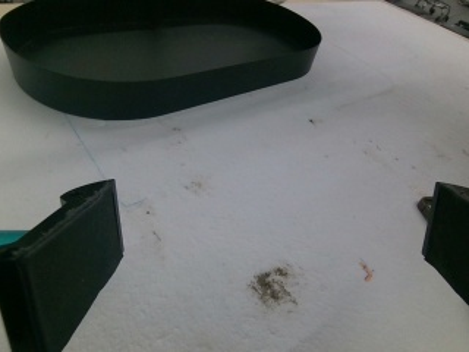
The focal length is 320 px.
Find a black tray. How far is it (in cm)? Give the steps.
Pixel: (116, 59)
Edge pixels: (9, 60), (312, 60)
Size in the image = 312 - 9 = 303 px
Physical size ≈ 25.2 cm
Distance from the camera = focal length × physical size / size in the image = 320 × 25.2 / 303 = 26.6 cm
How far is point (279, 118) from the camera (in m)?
0.267
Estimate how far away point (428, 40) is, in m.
0.524
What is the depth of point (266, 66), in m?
0.277
